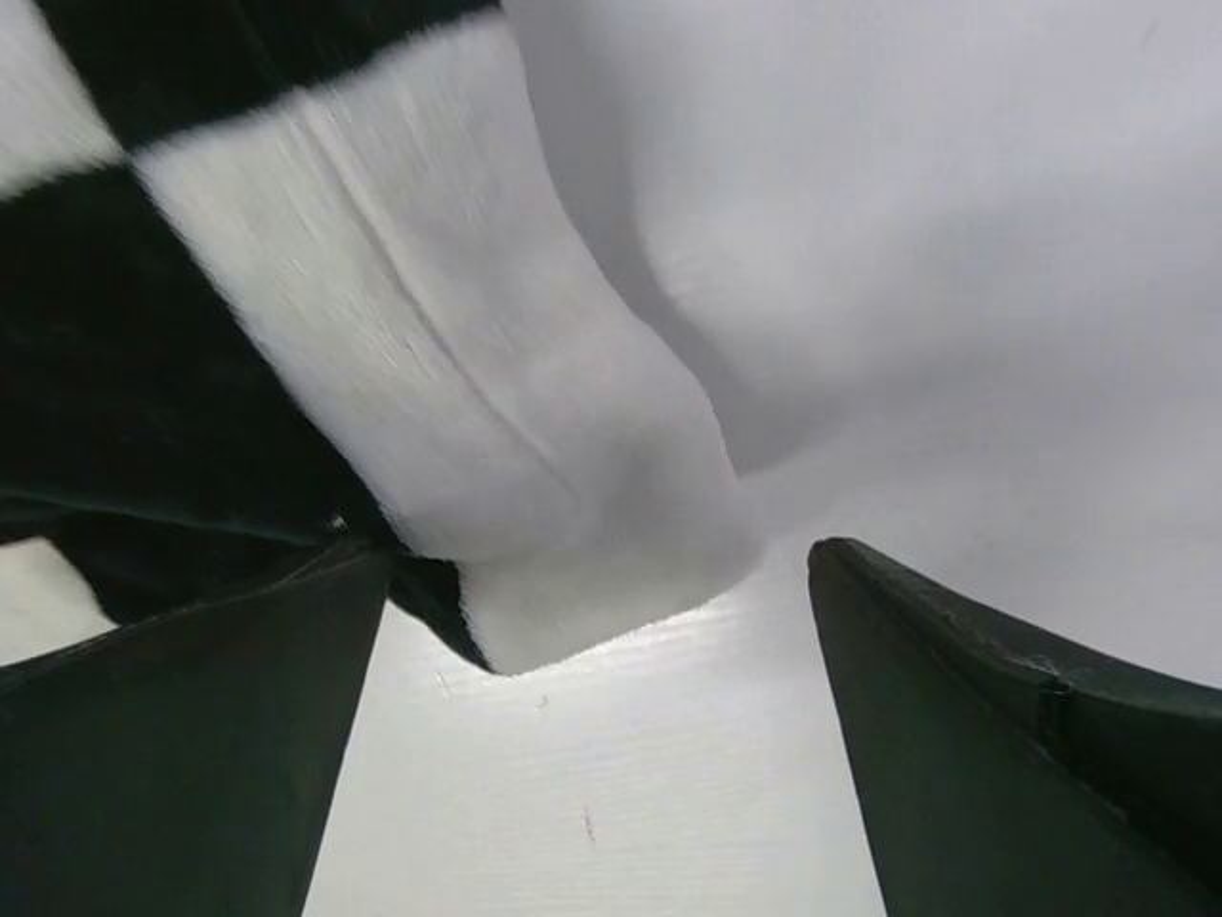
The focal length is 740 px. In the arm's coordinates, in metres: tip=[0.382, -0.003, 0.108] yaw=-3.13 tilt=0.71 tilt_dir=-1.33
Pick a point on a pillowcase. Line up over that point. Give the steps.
Pillowcase: at (554, 478)
Where the gripper would land: (655, 466)
Gap right in the image ≈ -0.015 m
Gap up in the image ≈ 0.008 m
Image right, in the arm's axes = (cos(yaw), sin(yaw)) = (cos(-3.13), sin(-3.13)) = (-1.000, -0.012)
Image up, in the arm's axes = (-sin(yaw), cos(yaw)) = (0.012, -1.000)
Move = gap right × image right + gap up × image up = -0.015 × (-1.000, -0.012) + 0.008 × (0.012, -1.000) = (0.015, -0.008) m
Goal = tip + move = (0.382, -0.003) + (0.015, -0.008) = (0.397, -0.011) m
Length of the move = √(0.015² + (-0.008)²) = 0.017 m
Lined up already (within 0.02 m)? 0.017 < 0.02, so yes
